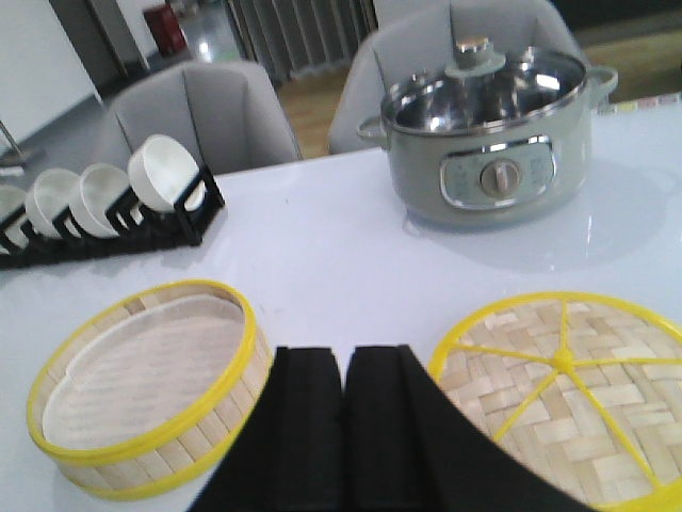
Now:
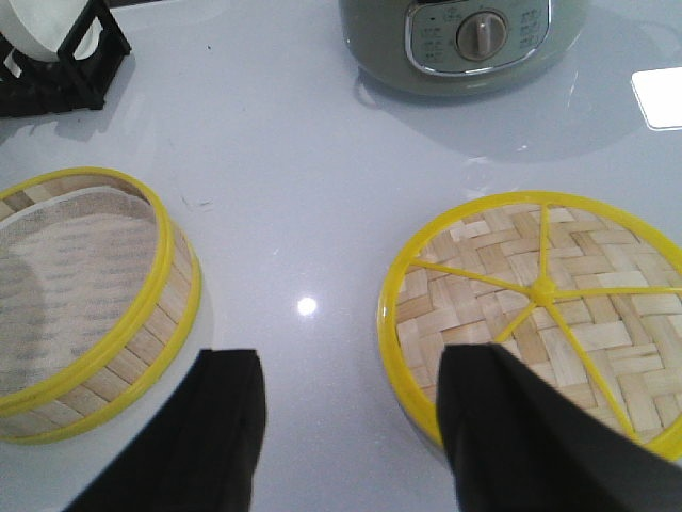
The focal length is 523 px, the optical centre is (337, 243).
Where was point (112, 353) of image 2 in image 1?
[203, 413]
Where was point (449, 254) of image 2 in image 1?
[483, 338]
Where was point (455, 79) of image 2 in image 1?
[483, 211]
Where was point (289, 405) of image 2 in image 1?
hidden
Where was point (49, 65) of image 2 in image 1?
[162, 216]
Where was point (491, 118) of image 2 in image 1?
[517, 242]
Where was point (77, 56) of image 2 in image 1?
[187, 207]
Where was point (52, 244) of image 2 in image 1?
[157, 340]
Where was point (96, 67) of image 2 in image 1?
[199, 216]
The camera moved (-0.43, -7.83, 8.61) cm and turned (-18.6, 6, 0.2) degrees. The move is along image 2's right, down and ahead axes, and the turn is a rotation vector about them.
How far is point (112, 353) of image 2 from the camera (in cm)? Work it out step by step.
Same point in image 1: (203, 413)
Lens distortion: small
Without the rotation = (203, 413) rotated by (18.6, -6, -0.2) degrees = (151, 240)
Disparity in y = 240 - 353 = -113 px
Pixels from centre = 240 - 243 = -3 px
Depth = (focal length * move down - pixels from centre * move ahead) / disparity = (523 * (-7.83) - (-3) * 8.61) / (-113) = (-4095.09 - (-25.83)) / (-113) = -4069.26 / (-113) = 36.0 cm
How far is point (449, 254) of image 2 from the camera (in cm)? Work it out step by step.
Same point in image 1: (483, 338)
Lens distortion: small
Without the rotation = (483, 338) rotated by (18.6, -6, -0.2) degrees = (424, 166)
Disparity in y = 166 - 254 = -88 px
Pixels from centre = 166 - 243 = -77 px
Depth = (focal length * move down - pixels from centre * move ahead) / disparity = (523 * (-7.83) - (-77) * 8.61) / (-88) = (-4095.09 - (-662.97)) / (-88) = -3432.12 / (-88) = 39.0 cm
